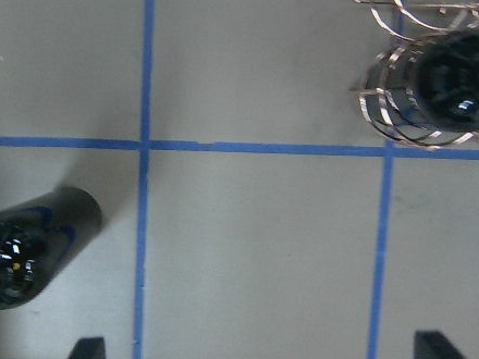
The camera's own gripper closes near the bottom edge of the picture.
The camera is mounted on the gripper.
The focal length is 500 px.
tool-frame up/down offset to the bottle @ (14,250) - down by 0.022 m
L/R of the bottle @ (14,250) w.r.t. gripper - left
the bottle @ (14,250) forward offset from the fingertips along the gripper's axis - 0.187 m
